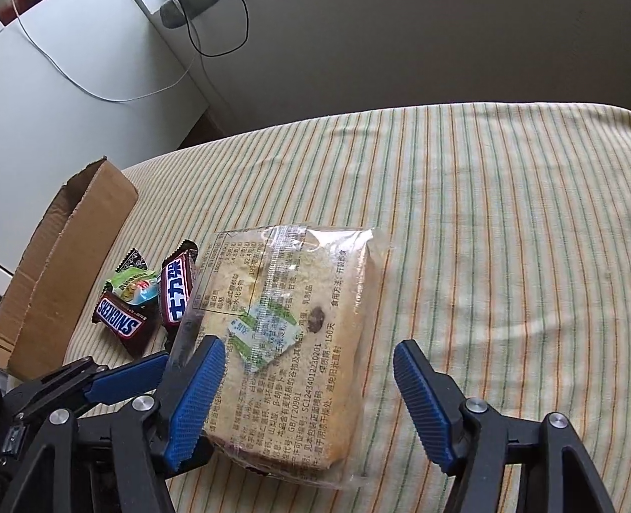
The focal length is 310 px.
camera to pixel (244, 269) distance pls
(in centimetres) 13.7 centimetres, roughly.
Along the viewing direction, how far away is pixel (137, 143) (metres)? Roughly 0.548 metres.
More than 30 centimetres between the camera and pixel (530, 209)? No
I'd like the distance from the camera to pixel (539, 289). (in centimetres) Close to 12.0 centimetres.
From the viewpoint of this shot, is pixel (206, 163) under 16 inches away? Yes
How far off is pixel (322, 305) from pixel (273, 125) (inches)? About 28.0 inches, straight-line.
